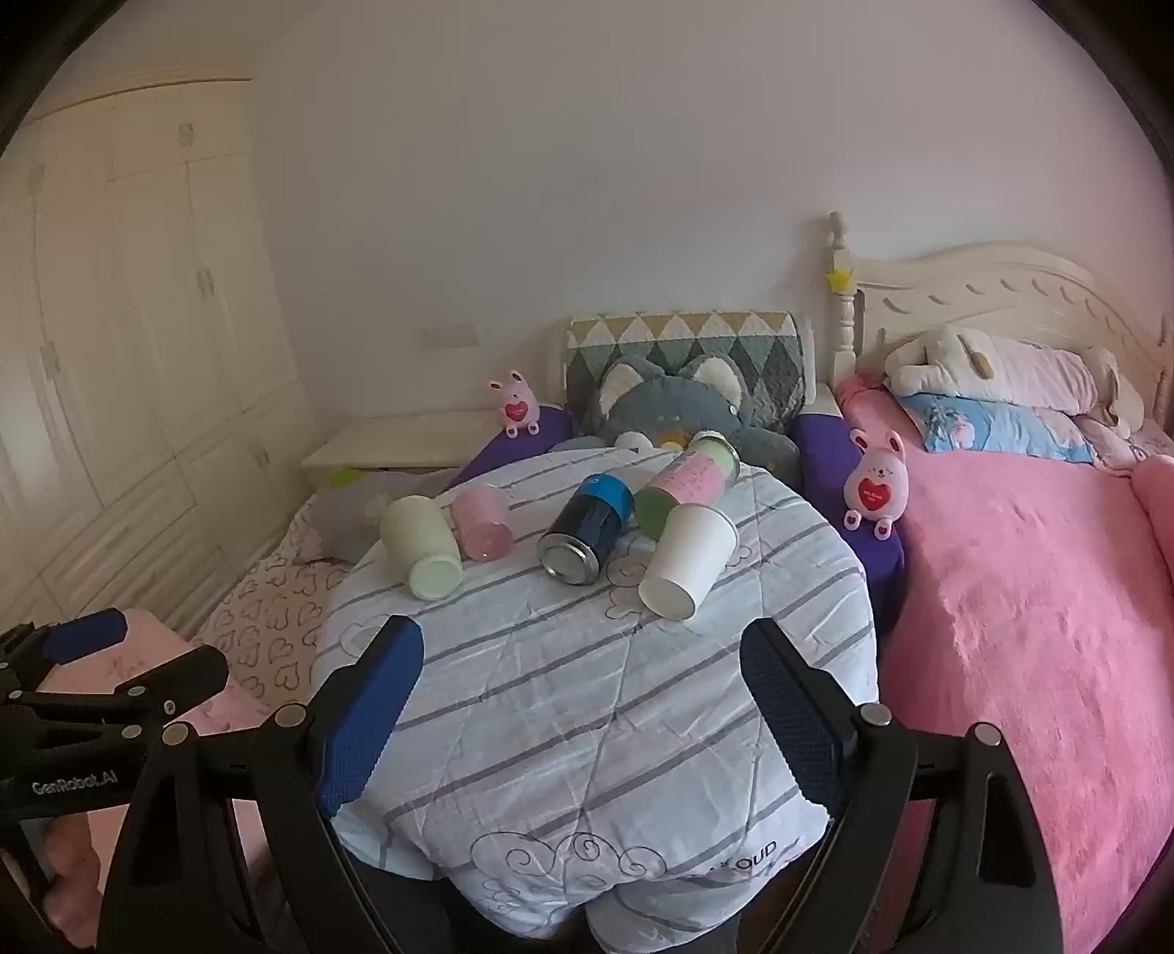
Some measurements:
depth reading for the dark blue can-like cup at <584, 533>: 16.4 inches.
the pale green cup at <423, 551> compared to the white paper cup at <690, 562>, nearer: The white paper cup.
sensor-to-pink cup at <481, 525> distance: 18.3 inches.
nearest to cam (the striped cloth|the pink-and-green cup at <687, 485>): The striped cloth.
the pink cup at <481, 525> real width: 2.4 inches.
